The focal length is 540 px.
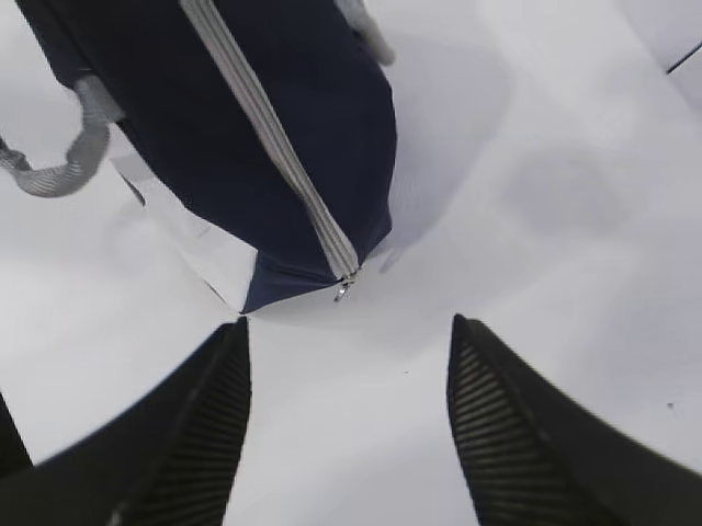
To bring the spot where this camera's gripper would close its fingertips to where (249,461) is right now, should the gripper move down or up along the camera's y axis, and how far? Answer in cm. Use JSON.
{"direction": "down", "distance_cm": 12.5}

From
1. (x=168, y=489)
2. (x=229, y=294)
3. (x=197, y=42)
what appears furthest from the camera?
(x=229, y=294)

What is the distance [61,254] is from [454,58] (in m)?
0.349

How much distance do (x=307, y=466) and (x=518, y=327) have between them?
186 millimetres

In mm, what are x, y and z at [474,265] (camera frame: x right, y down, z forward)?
(95, 18, 423)

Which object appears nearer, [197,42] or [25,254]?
[197,42]

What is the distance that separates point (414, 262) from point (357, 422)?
0.413 feet

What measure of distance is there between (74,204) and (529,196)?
35.1cm

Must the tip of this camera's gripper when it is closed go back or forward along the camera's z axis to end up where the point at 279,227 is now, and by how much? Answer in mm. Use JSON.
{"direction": "forward", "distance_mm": 124}

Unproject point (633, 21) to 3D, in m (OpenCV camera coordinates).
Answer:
(0.248, -0.197, 0.481)

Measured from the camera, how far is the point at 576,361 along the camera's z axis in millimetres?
412

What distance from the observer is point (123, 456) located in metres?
0.069

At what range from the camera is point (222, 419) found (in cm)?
9.6

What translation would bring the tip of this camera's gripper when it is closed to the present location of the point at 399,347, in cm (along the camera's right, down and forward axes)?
(3.6, 5.3, 27.9)

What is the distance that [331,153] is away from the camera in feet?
0.793

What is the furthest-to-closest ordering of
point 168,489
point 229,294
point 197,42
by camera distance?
point 229,294 → point 197,42 → point 168,489

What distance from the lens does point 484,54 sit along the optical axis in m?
0.472

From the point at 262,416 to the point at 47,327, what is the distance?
161 millimetres

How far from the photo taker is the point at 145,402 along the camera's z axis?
8.4cm

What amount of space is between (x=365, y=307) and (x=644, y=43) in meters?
0.346

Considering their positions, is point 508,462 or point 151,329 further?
point 151,329

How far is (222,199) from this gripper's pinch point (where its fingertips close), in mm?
131

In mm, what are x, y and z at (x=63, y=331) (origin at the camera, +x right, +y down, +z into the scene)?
(-201, 61, 376)

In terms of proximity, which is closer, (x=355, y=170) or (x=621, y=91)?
(x=355, y=170)

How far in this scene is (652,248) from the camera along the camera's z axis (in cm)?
44.0

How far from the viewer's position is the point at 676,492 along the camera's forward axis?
0.200 feet

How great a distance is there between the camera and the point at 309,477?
373 mm
